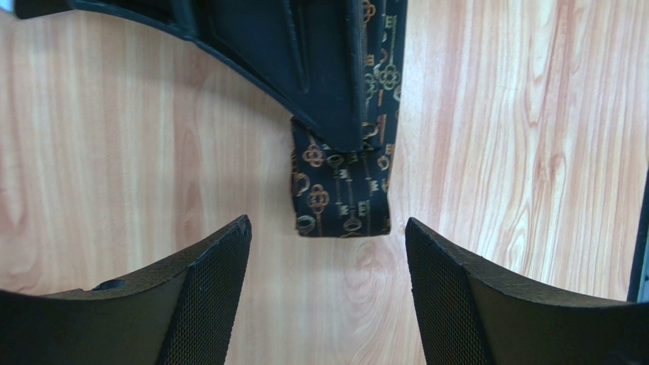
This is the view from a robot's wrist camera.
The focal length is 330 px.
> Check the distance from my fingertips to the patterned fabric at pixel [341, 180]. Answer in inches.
Around 0.9 inches.
